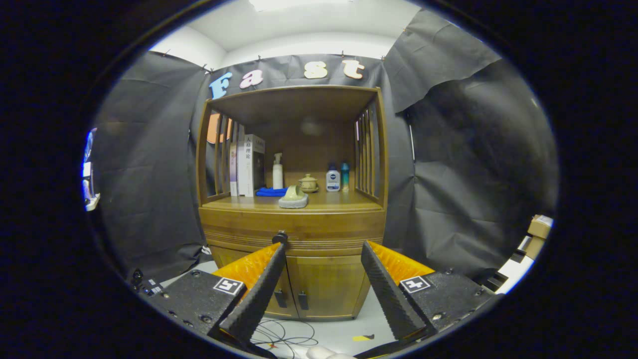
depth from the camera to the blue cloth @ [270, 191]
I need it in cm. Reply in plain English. The range from the camera to the blue cloth @ [270, 191] is 60.2 centimetres.
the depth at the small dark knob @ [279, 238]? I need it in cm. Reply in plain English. Seen from the camera, the small dark knob @ [279, 238] lies at a depth of 35.6 centimetres.
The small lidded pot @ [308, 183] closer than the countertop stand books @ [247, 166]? No.
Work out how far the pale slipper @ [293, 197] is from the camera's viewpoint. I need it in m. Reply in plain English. The camera is separated from the pale slipper @ [293, 197] by 0.419 metres.
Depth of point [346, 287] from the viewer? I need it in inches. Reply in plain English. The z-distance from the camera to point [346, 287] is 16.8 inches.
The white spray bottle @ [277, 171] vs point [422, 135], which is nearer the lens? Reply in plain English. Of the white spray bottle @ [277, 171] and point [422, 135], the one in front from the camera's view is the white spray bottle @ [277, 171].
